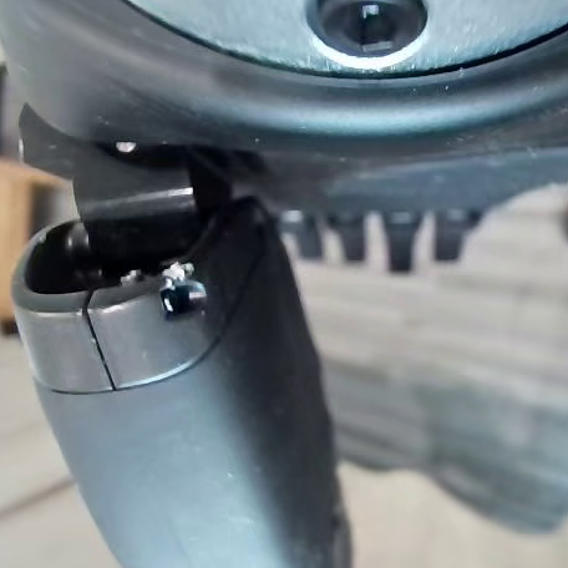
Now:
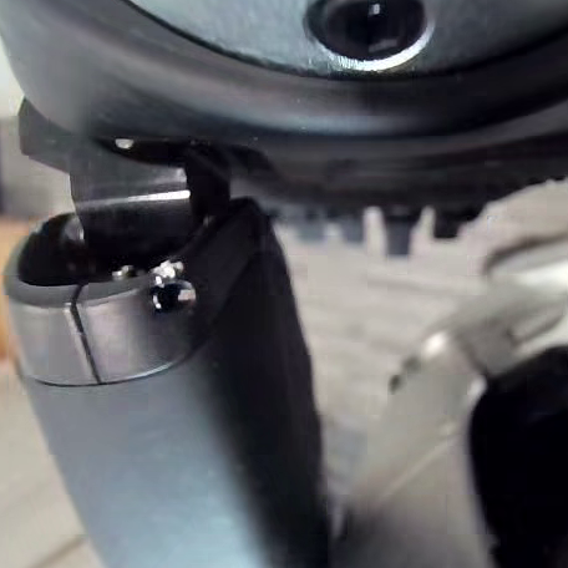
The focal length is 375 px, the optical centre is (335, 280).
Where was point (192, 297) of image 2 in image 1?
moved
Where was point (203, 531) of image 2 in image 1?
moved
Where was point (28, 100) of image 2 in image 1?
on the gripper
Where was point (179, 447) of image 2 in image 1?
moved
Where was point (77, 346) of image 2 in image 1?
moved
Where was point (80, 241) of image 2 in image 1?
on the gripper
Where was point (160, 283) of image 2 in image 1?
moved
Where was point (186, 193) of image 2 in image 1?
moved
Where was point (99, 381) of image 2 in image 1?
moved
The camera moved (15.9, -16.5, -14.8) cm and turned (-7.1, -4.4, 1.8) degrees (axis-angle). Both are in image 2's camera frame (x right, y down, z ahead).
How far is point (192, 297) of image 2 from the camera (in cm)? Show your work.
Same point in image 1: it moved, so can't triangulate
Depth ~ 5.0 cm
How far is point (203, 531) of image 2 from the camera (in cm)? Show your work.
Same point in image 1: it moved, so can't triangulate
Depth ~ 5.7 cm
